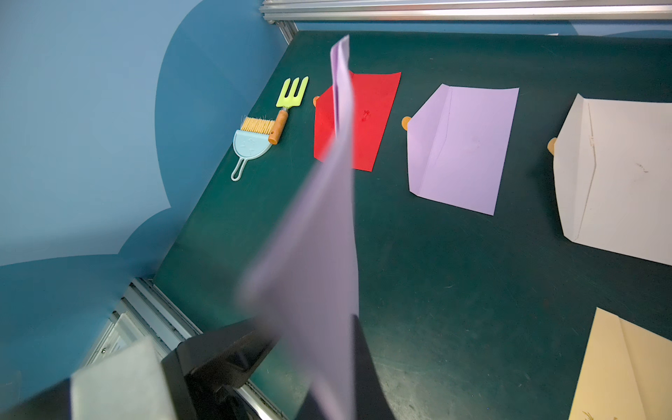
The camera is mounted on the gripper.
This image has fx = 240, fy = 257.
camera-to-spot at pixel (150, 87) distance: 46 cm
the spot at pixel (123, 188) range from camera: 47 cm
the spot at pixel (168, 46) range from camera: 47 cm
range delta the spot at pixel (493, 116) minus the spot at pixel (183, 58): -9 cm
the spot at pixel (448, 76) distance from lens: 47 cm
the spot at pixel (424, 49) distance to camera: 52 cm
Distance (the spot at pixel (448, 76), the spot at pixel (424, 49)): 10 cm
